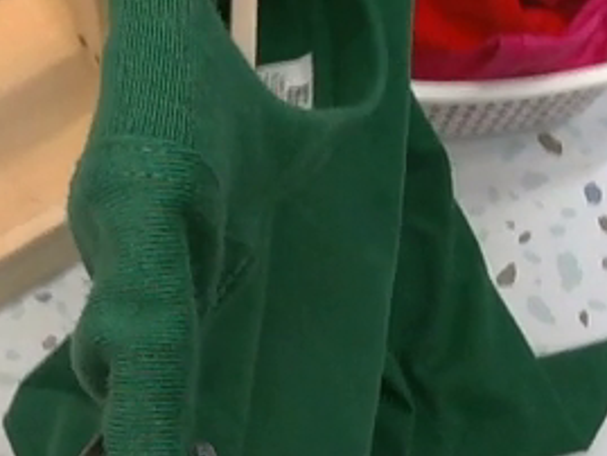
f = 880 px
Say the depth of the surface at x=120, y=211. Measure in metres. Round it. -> 0.11
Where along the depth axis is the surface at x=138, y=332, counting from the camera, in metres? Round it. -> 0.11
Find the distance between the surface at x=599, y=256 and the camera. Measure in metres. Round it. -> 0.60
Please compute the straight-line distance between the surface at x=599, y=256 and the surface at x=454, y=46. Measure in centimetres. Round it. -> 17
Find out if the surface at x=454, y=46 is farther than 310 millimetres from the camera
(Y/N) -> Y
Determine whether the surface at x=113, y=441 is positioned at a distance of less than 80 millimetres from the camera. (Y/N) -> N
